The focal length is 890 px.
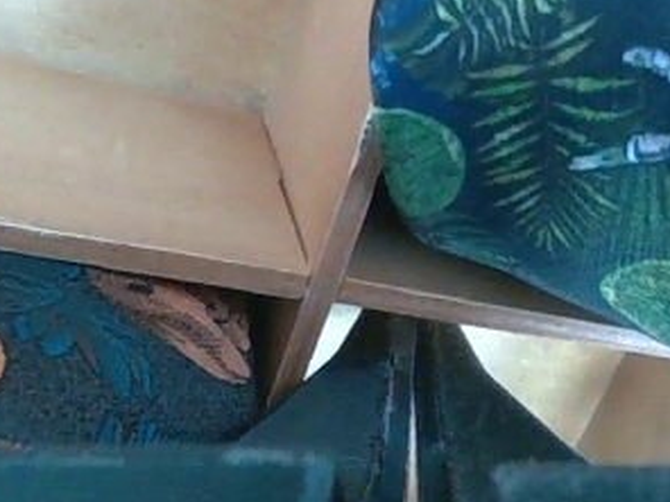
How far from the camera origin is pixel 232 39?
0.16 m

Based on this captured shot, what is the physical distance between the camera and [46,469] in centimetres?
3.6

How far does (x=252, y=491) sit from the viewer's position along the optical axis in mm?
35

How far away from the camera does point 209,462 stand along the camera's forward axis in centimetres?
3.6

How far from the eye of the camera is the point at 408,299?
123mm

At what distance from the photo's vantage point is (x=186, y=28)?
16.0 cm

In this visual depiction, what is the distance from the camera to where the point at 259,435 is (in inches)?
3.46

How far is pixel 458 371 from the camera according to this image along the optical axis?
10.6cm
